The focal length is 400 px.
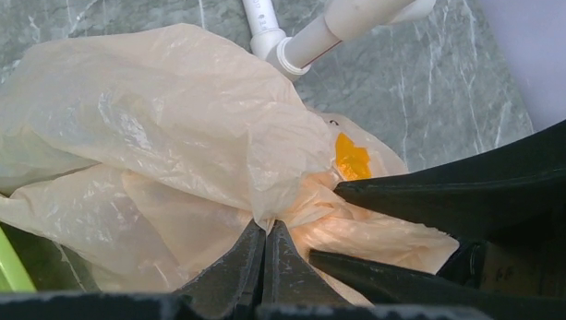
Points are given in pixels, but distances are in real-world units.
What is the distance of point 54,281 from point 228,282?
0.23 meters

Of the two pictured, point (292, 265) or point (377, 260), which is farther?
point (377, 260)

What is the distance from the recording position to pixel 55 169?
0.19m

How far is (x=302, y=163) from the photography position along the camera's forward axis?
0.15 metres

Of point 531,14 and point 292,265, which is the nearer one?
point 292,265

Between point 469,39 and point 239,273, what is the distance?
1.828ft

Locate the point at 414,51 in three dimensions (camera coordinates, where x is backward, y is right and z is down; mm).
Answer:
(-483, 159, -131)

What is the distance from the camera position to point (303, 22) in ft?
1.35

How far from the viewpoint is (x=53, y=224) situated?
186mm

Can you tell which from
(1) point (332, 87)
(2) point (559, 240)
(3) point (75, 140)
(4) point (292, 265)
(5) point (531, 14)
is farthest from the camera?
(5) point (531, 14)

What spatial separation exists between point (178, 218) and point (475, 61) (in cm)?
50.2

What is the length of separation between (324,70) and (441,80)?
17.7 centimetres

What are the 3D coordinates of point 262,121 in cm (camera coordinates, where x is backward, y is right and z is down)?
(-15.1, -0.8, -1.4)

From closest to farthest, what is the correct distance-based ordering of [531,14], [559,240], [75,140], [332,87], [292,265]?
[292,265]
[559,240]
[75,140]
[332,87]
[531,14]

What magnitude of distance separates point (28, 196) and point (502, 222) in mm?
214

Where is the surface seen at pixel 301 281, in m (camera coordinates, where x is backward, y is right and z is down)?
(-0.085, 0.004, 0.026)

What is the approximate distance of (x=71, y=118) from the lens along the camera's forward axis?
0.550 feet

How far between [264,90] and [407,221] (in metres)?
0.09

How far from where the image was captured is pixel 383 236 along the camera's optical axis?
0.18 m

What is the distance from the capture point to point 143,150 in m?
0.16

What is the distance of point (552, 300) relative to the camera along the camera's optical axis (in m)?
0.10

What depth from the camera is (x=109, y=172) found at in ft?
0.59

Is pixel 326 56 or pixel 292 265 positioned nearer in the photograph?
pixel 292 265
